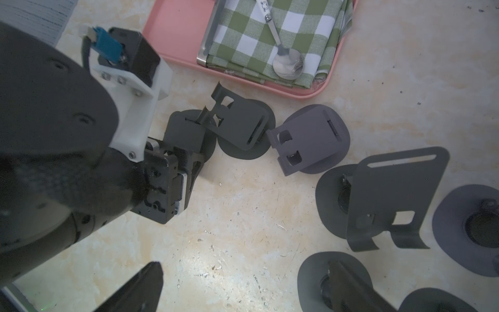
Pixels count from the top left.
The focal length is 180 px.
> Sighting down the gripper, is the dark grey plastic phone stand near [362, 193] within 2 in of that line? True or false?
false
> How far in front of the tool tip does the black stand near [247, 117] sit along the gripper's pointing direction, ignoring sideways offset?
about 6.8 in
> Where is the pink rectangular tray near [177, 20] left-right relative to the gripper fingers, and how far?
4.6 in to the left
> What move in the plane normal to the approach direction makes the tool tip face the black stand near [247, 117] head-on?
0.0 in to the left; 1.5 in up
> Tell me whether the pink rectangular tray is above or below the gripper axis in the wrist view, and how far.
6.3 in up
